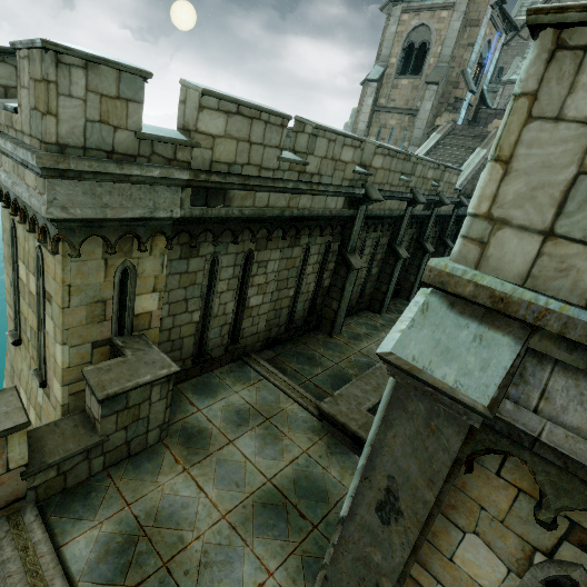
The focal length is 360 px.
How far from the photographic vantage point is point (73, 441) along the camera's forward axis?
16.8 feet

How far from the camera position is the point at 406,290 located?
649 inches

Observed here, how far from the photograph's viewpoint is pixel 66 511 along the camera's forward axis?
4986mm

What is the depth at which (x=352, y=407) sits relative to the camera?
7.63 metres

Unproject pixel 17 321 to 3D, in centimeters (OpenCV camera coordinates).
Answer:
(-587, 59, 722)

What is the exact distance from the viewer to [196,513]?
5.45m

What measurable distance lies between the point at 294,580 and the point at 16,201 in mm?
7237

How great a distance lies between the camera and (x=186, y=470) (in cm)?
604

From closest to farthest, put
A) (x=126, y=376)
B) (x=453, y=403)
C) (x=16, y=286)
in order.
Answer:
(x=453, y=403), (x=126, y=376), (x=16, y=286)

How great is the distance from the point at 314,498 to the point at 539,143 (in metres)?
6.01

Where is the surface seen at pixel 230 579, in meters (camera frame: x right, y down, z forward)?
(-0.83, 3.67, 4.81)

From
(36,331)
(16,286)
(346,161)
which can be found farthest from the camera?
(346,161)

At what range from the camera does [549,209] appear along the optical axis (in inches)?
80.9

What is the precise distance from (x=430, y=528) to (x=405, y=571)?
1.71 feet

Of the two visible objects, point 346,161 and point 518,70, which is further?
point 518,70

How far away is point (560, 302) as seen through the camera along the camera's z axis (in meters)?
1.99

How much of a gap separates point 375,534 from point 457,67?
26.2 m

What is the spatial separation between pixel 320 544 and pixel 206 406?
10.6 ft

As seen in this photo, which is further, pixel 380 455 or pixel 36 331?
pixel 36 331

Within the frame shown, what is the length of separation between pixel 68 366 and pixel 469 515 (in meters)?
5.82

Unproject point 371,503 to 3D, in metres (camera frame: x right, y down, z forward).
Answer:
(0.63, 1.71, 3.11)

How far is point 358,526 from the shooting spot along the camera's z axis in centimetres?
325

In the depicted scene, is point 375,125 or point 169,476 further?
point 375,125
